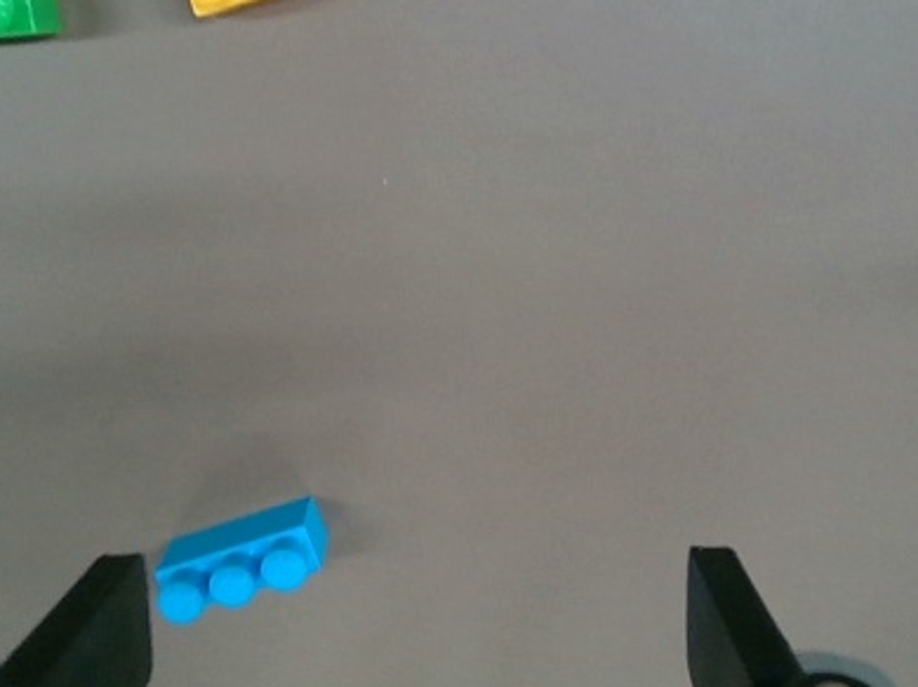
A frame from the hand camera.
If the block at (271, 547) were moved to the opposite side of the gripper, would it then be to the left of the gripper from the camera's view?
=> no
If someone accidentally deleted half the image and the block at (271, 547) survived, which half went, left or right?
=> right
